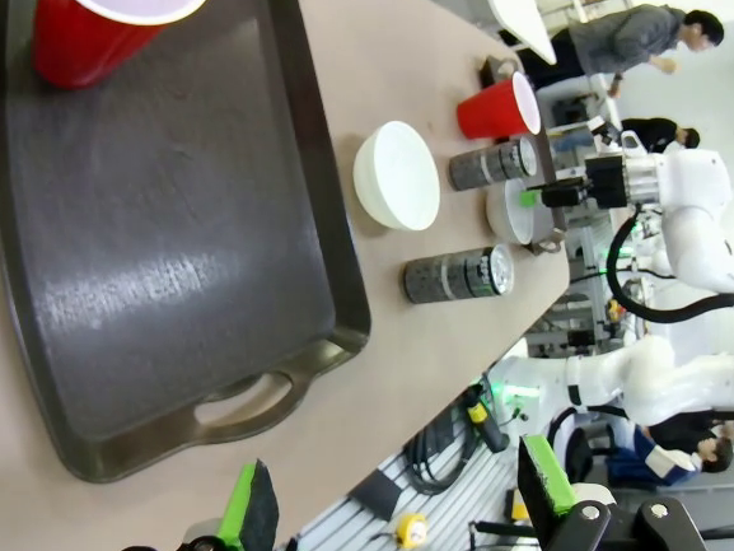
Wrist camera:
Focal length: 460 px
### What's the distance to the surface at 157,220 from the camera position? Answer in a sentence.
From the viewpoint of this photo, the surface at 157,220 is 28.6 centimetres away.

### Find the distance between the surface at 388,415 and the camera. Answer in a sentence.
In this image, the depth of the surface at 388,415 is roughly 46.1 centimetres.

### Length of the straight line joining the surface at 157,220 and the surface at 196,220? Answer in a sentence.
Measured point to point, the surface at 157,220 and the surface at 196,220 are 3.2 centimetres apart.

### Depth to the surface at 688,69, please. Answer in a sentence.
The surface at 688,69 is at a depth of 361.2 centimetres.

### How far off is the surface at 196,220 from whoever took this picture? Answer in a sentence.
The surface at 196,220 appears at a camera distance of 31.2 centimetres.

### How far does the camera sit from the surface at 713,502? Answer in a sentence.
The depth of the surface at 713,502 is 238.6 centimetres.

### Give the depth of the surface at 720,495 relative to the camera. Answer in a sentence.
The surface at 720,495 is at a depth of 239.4 centimetres.

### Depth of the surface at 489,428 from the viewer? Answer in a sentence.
The estimated depth of the surface at 489,428 from the camera is 87.8 centimetres.

